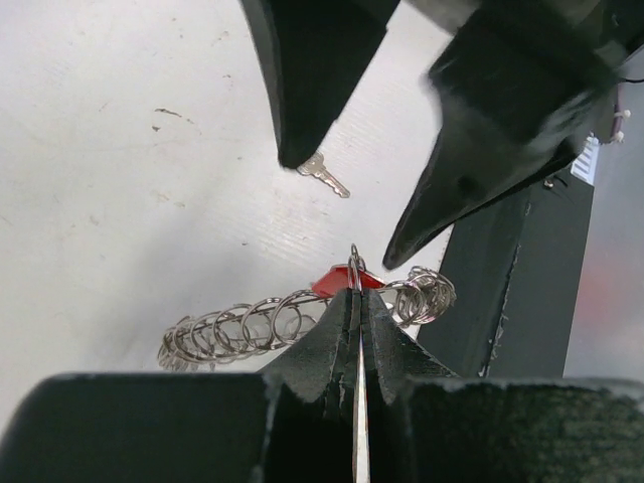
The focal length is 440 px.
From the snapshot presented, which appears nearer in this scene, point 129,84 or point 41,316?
point 41,316

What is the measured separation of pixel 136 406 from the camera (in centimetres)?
3.4

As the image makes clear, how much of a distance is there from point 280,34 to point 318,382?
0.100 metres

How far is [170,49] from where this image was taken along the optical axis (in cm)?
33.7

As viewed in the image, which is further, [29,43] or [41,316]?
[29,43]

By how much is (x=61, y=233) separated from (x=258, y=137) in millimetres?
141

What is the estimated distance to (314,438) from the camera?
0.050m

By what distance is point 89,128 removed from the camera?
0.301 m

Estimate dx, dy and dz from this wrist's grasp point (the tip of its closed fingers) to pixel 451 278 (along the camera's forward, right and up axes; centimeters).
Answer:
(18.4, 8.7, -0.8)

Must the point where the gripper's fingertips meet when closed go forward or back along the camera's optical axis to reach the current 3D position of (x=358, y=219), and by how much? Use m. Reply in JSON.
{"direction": "forward", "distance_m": 0.180}

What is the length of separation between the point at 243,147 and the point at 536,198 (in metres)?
0.262

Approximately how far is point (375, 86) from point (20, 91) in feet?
0.833

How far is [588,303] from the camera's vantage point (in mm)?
360

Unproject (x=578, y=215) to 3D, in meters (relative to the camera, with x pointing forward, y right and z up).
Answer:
(0.390, 0.243, 0.024)

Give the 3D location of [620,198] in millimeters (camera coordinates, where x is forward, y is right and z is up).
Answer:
(414, 303, 44)

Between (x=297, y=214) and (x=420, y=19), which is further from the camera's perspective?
(x=420, y=19)

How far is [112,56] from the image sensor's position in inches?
12.72

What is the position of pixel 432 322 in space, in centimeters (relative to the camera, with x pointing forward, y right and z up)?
(31.5, 8.2, -6.0)

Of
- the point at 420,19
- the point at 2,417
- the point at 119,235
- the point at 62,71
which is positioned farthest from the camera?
the point at 420,19

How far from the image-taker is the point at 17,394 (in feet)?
0.795

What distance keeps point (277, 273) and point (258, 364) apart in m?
0.061

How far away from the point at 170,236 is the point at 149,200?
0.028m

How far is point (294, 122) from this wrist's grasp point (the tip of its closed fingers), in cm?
6.9

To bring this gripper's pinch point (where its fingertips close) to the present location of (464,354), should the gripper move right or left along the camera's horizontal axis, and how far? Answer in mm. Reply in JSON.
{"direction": "right", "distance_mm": 92}

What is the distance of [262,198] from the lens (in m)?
0.315

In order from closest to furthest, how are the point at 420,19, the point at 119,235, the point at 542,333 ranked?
the point at 119,235, the point at 542,333, the point at 420,19

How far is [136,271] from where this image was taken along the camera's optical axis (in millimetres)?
277
